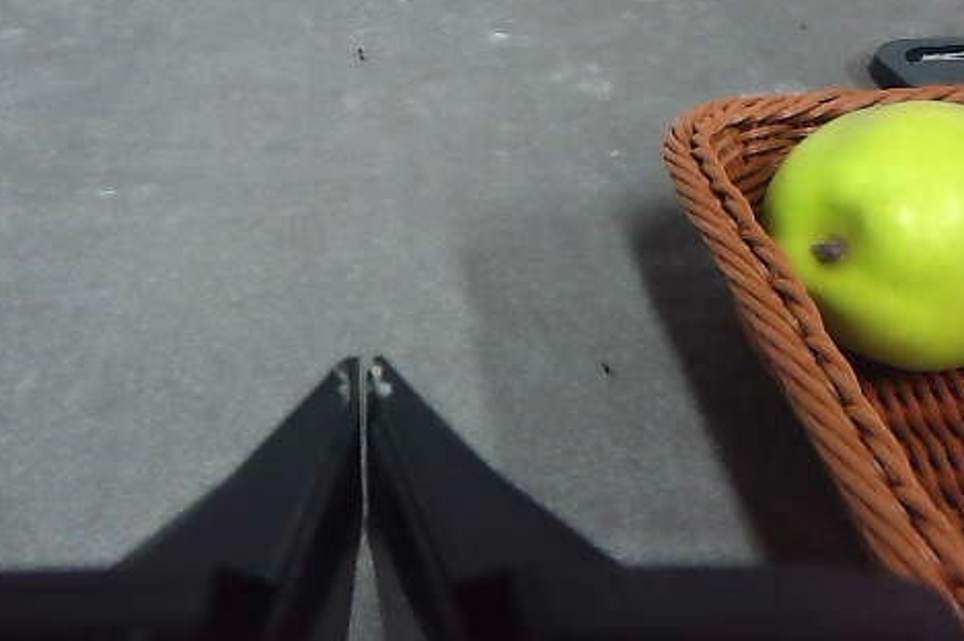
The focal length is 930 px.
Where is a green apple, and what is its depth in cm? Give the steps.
Location: (884, 208)
Opposite edges: (883, 105), (883, 360)
Span in pixels = 360 - 105 = 255 px
Physical span ~ 6.9 cm
Distance from the camera = focal length * physical span / span in pixels = 930 * 6.9 / 255 = 25.2 cm
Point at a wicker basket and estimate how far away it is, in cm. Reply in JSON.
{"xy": [938, 533], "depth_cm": 17.3}
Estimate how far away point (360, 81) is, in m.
0.48
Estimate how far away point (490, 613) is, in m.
0.06
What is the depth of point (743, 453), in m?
0.27
